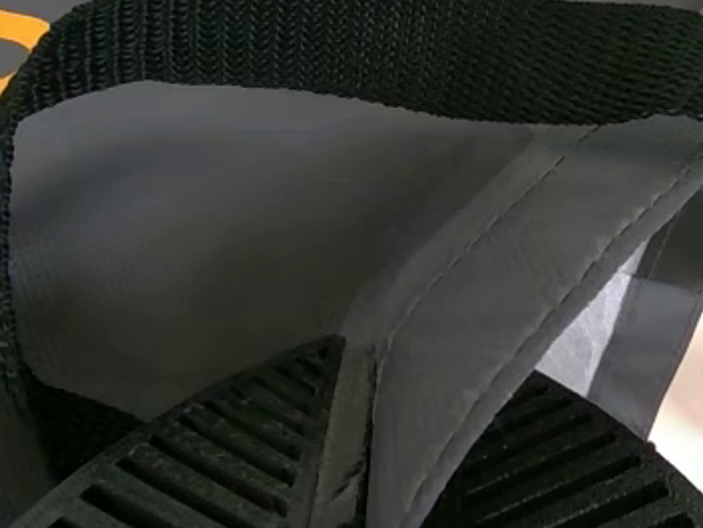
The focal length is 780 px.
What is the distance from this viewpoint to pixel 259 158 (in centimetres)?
22.6

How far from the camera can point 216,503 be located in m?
0.09

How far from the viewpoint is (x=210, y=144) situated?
0.23m

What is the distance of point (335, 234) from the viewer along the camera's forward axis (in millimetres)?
209

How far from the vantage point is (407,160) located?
0.21 meters

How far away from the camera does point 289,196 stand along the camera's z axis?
8.63 inches
